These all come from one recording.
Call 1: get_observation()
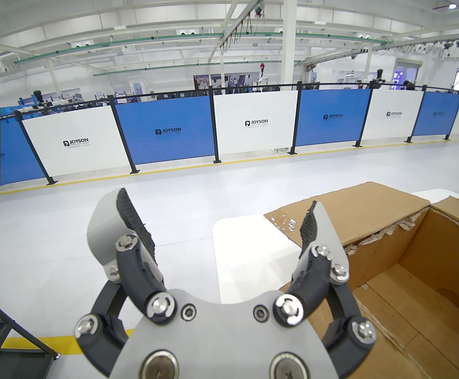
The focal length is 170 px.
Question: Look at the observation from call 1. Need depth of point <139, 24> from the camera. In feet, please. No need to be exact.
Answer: 20 feet

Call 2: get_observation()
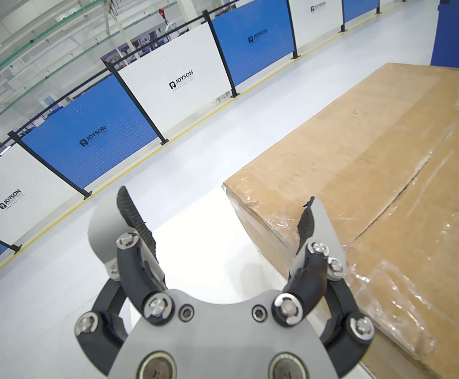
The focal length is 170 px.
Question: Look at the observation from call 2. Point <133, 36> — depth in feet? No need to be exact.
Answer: 25 feet

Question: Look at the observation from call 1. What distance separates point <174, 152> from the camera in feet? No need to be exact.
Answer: 9 feet

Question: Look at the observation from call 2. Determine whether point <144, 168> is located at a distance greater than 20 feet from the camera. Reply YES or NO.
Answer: NO

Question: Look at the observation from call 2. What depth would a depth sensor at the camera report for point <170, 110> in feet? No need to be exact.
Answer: 8 feet

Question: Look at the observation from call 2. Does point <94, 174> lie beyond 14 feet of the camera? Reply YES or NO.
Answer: NO

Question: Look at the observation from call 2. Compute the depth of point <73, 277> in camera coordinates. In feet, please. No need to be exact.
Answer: 5 feet

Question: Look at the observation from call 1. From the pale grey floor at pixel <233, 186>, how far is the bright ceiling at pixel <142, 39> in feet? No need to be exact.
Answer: 26 feet

